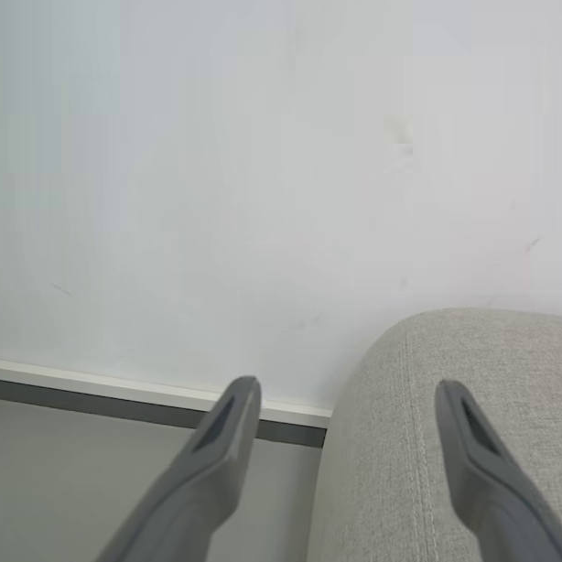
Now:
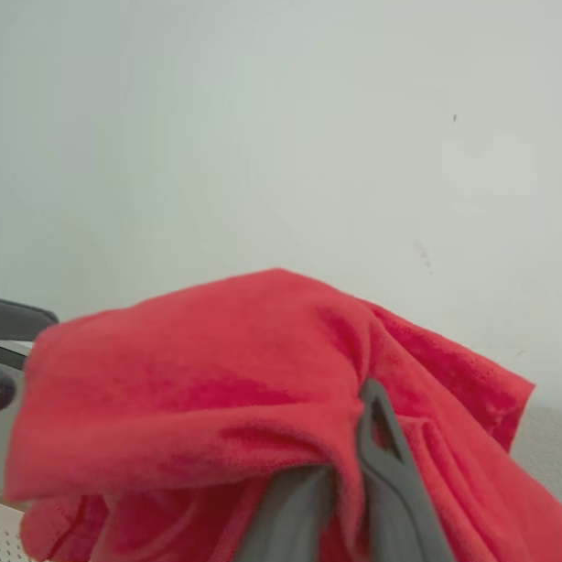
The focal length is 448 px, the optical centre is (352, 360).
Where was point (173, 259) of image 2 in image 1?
[44, 190]
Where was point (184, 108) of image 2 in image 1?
out of view
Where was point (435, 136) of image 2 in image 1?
out of view
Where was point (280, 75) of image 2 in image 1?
out of view
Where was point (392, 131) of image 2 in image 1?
out of view
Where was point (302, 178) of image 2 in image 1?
[203, 34]
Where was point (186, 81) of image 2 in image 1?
out of view
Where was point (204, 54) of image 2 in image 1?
out of view
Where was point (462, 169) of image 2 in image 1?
out of view
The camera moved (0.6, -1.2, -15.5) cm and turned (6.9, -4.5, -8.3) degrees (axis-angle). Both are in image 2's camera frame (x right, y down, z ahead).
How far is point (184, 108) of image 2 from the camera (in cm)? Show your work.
Match in image 1: out of view, so can't triangulate
Estimated depth: about 55.0 cm
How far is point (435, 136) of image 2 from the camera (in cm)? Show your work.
Match in image 1: out of view, so can't triangulate
Estimated depth: about 51.7 cm
